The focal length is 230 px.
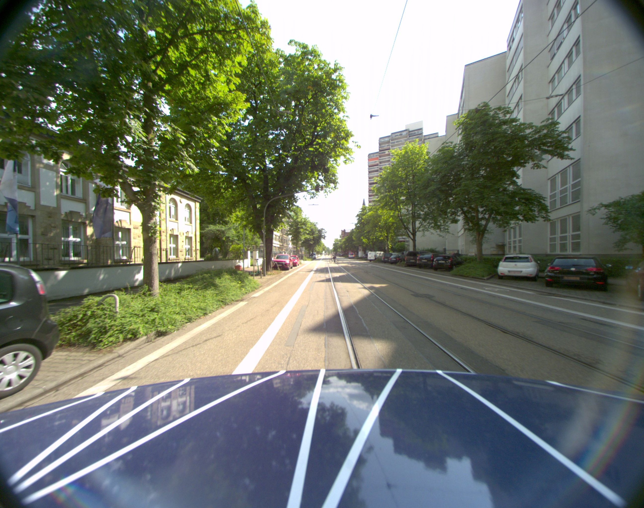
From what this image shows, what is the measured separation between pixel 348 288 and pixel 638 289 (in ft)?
31.7

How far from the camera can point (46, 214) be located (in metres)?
11.8

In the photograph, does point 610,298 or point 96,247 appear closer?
point 610,298

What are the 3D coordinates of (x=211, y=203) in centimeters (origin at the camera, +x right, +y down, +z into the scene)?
(-858, -404, 1733)

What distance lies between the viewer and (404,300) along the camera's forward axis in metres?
7.84

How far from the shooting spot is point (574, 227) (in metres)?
19.4

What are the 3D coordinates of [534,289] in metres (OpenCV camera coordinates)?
(9.47, 1.47, 10.16)

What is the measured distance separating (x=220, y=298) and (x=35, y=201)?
12.2 metres

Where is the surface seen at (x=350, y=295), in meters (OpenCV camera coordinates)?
(1.09, 1.54, 8.99)

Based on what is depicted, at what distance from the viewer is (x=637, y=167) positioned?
46.4 ft

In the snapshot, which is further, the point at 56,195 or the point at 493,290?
the point at 56,195

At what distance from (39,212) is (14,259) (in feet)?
8.33

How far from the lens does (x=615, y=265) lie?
40.8 feet

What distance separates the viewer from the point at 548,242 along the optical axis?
2012 cm

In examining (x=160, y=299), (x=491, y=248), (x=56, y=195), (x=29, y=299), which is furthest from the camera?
(x=491, y=248)

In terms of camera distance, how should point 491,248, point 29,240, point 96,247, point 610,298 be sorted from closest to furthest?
point 610,298, point 29,240, point 96,247, point 491,248

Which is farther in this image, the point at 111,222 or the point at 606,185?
the point at 606,185

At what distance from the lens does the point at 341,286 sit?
11208 mm

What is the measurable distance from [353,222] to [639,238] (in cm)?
4409

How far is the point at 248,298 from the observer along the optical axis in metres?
9.26

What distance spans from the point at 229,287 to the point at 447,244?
47.2 metres

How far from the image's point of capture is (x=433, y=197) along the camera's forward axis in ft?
57.9

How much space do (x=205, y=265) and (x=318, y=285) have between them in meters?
8.95
